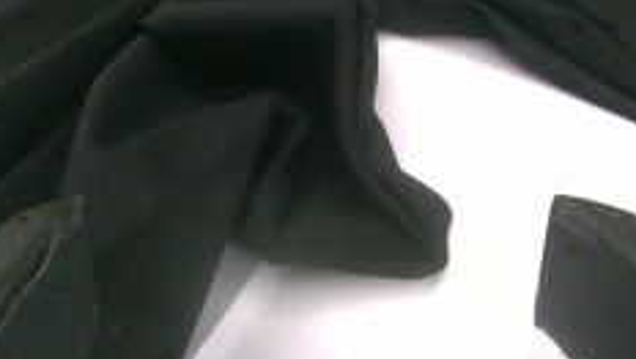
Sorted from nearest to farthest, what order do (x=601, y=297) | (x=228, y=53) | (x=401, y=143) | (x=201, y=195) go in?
(x=601, y=297), (x=201, y=195), (x=228, y=53), (x=401, y=143)

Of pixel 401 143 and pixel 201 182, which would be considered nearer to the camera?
pixel 201 182

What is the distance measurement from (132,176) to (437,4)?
134 millimetres

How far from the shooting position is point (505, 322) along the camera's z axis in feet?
0.53

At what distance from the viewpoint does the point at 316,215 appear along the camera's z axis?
0.16 m

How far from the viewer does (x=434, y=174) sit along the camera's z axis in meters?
0.19

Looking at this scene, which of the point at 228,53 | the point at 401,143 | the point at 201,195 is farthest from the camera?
the point at 401,143

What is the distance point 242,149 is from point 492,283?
3.07 inches

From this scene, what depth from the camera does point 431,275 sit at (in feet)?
0.55

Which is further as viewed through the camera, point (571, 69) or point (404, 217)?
point (571, 69)

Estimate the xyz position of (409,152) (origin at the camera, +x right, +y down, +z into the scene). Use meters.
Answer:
(0.028, -0.009, 0.193)

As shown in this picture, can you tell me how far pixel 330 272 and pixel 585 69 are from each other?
12.2cm

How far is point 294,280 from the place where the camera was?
0.16 m

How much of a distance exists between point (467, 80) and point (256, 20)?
0.281 feet

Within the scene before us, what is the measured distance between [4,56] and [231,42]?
84mm

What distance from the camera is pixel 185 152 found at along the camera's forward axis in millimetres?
157

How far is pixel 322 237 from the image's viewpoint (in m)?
0.16

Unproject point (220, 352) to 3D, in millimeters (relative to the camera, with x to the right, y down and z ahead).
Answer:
(-25, 43, 147)

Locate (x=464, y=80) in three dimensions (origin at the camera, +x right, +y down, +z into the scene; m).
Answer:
(0.050, -0.034, 0.215)

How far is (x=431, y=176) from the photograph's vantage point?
0.19 metres

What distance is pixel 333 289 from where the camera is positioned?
16.1 centimetres

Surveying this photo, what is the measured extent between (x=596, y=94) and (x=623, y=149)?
21mm

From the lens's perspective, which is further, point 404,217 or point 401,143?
point 401,143
